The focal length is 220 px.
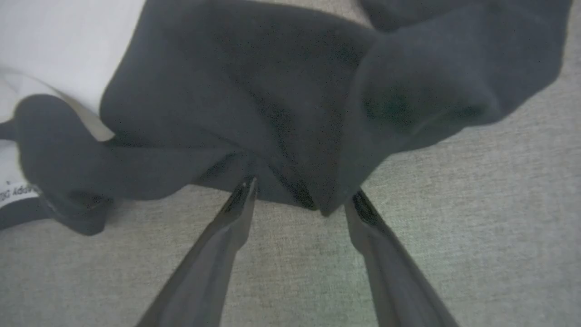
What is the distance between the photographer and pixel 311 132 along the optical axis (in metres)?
0.102

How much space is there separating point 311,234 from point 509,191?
93 mm

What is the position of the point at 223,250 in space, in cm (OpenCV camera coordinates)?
(-2.1, 2.8, 7.2)

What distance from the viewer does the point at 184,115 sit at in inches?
4.21

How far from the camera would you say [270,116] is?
107 millimetres

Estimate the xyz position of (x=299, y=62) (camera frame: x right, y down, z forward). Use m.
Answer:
(0.004, -0.046, 0.102)

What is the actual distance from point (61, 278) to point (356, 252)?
0.157m

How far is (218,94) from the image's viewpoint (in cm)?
10.8

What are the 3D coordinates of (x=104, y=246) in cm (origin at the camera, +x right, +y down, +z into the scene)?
(-9.7, 4.4, 11.3)

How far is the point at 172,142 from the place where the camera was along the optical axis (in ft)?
0.352

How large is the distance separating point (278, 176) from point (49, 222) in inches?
5.18

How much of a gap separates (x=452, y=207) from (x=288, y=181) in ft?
0.248

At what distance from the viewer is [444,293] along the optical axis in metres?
0.097

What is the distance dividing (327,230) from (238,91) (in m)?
0.078

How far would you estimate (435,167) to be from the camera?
10.2 centimetres

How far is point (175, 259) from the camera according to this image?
4.28 inches

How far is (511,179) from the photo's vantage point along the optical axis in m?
0.099

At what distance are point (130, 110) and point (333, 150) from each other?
9.9cm
